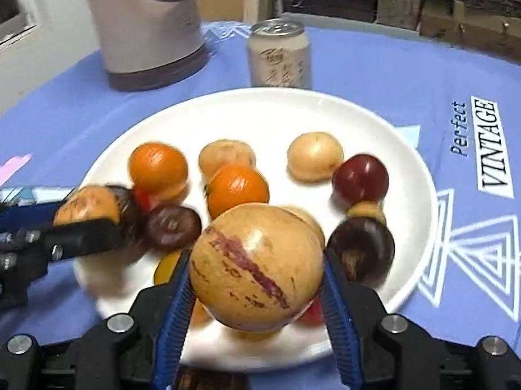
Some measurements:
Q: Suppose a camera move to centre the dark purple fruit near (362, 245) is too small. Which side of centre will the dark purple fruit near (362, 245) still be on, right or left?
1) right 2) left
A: 1
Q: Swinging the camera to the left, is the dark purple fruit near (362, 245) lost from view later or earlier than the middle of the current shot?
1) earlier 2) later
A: 1
